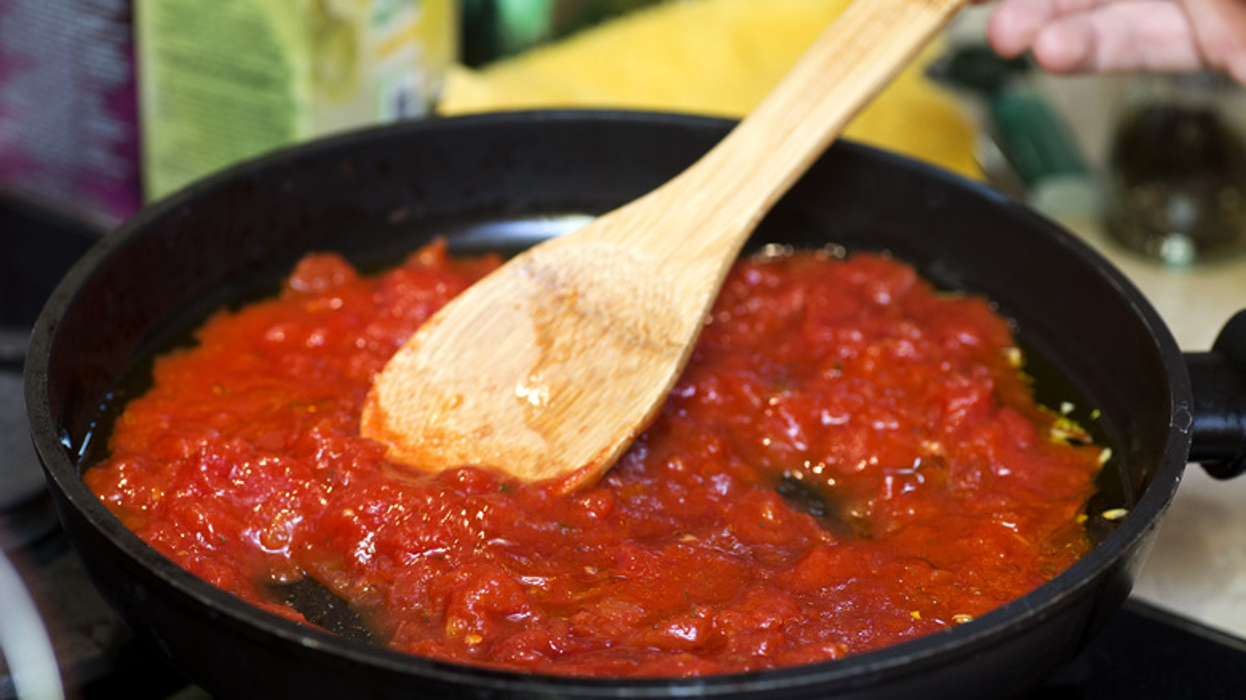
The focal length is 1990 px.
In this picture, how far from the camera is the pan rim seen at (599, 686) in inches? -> approximately 15.5 inches
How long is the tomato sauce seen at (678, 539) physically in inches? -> approximately 10.1 inches
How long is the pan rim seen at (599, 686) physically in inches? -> approximately 9.3 inches
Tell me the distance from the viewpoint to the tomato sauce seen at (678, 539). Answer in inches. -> approximately 19.3 inches
